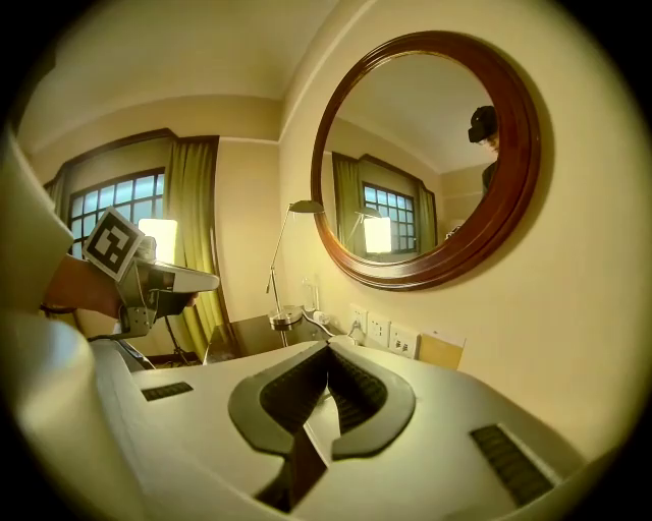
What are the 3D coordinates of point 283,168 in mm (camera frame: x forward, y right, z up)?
(1189, -393, 839)

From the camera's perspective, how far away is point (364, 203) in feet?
1.446

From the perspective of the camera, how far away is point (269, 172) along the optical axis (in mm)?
1275

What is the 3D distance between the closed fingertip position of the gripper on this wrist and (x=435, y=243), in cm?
28.8

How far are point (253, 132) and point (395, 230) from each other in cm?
166.2

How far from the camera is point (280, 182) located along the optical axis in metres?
1.296

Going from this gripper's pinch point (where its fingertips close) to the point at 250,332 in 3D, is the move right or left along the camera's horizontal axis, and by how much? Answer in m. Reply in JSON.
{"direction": "left", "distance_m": 0.361}

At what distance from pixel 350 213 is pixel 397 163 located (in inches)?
8.69

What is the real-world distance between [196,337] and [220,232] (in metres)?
1.024

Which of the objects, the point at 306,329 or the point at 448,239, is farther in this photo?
the point at 306,329

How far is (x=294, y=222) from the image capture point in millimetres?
1060

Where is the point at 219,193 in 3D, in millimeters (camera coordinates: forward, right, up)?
(1089, -938, 603)

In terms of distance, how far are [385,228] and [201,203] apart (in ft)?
4.839

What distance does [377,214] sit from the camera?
1.313ft

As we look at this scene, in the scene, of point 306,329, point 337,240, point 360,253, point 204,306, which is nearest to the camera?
point 360,253

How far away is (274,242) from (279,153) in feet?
2.986

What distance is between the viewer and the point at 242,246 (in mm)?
1230

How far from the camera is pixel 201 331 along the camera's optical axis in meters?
1.140

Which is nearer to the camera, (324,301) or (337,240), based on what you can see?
(337,240)

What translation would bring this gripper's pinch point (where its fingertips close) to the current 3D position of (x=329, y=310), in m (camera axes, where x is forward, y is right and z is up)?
(0.629, 0.012, -0.180)

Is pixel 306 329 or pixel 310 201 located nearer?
pixel 310 201

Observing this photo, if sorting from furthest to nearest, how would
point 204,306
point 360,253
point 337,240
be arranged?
1. point 204,306
2. point 337,240
3. point 360,253

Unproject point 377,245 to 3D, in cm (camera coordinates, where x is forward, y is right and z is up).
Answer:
(41.4, 13.6, 5.0)

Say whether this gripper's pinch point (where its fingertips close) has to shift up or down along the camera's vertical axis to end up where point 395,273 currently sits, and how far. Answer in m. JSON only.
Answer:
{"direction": "up", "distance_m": 0.030}

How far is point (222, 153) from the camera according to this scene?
3.436ft

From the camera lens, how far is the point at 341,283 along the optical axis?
61.5 centimetres

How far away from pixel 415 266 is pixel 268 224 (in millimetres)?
1305
